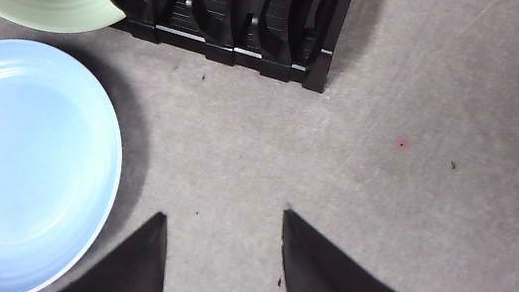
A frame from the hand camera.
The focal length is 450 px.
### how far r the fingers from the blue plate @ (1, 170)
A. 295 millimetres
B. 464 millimetres
C. 188 millimetres
D. 119 millimetres
A

